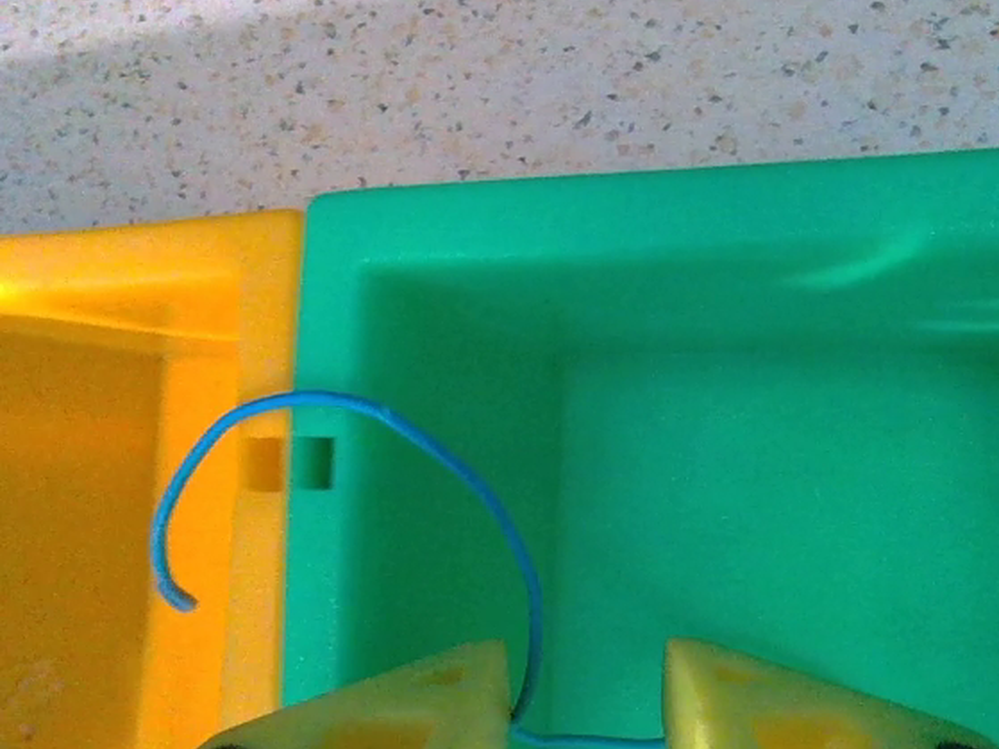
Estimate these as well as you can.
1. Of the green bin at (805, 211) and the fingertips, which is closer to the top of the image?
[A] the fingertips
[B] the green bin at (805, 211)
B
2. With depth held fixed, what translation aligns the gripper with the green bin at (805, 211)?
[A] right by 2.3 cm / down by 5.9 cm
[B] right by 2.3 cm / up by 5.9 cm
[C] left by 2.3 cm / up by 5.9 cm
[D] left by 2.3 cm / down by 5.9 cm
B
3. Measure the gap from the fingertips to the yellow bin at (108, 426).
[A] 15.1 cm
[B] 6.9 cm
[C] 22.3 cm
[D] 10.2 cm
A
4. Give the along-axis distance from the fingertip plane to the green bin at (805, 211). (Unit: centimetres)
0.7 cm
